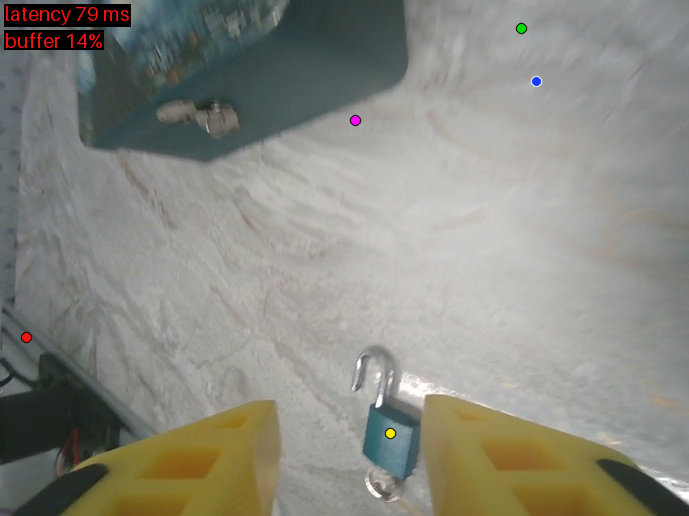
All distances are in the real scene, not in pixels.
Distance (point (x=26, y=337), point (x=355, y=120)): 58 centimeters
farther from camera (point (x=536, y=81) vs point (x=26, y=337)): Point (x=26, y=337)
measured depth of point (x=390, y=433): 18 centimeters
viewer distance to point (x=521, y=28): 16 centimeters
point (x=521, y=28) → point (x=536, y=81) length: 2 centimeters
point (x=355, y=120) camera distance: 21 centimeters
